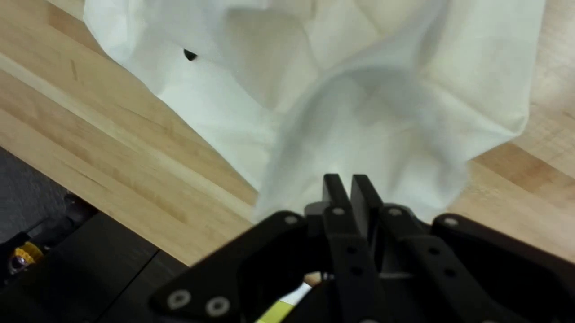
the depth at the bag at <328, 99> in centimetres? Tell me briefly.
It's roughly 24.6 centimetres from the lens.

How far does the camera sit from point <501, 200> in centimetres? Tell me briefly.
Maybe 26.3 centimetres.

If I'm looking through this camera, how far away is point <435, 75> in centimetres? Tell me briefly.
Estimated at 22.2 centimetres.

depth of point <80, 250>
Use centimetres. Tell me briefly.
199.6 centimetres or so.

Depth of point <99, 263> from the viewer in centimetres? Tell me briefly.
199.2 centimetres or so.

